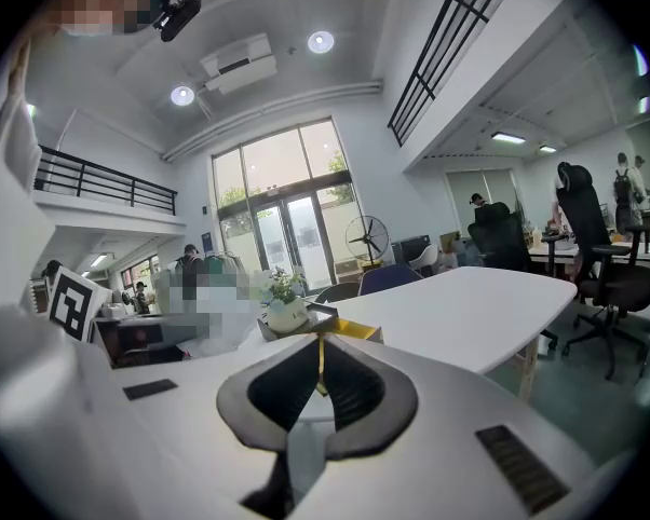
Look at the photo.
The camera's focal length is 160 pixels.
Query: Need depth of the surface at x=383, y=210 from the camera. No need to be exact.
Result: 3.4 m
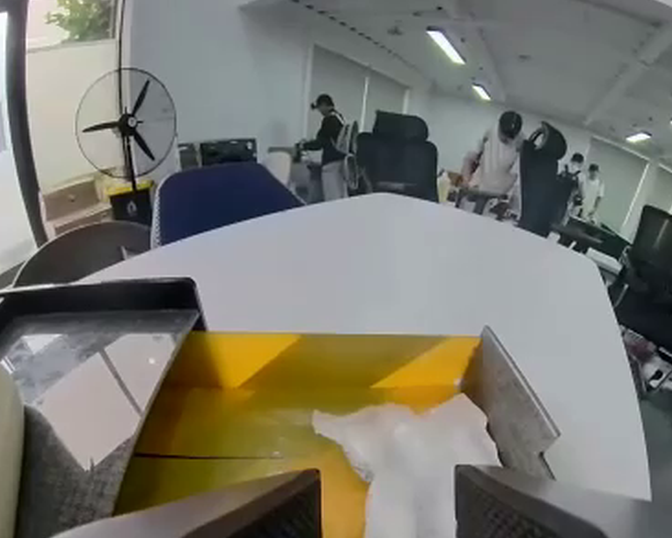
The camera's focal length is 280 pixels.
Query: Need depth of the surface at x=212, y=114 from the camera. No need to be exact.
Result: 2.9 m
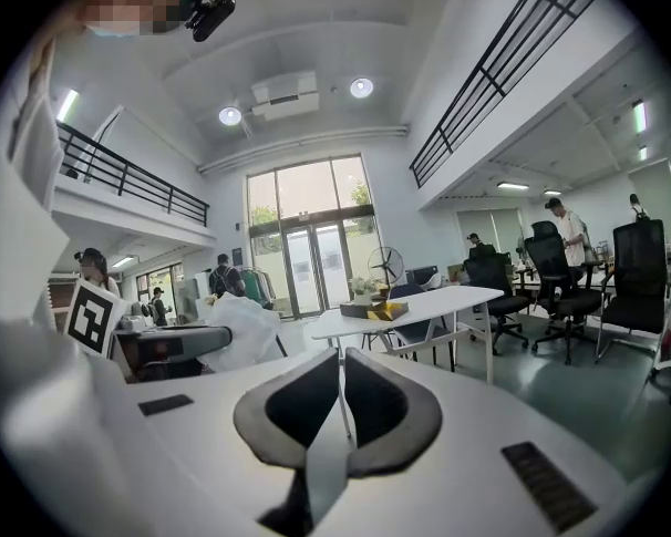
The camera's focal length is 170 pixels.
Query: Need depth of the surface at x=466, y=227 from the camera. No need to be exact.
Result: 4.0 m
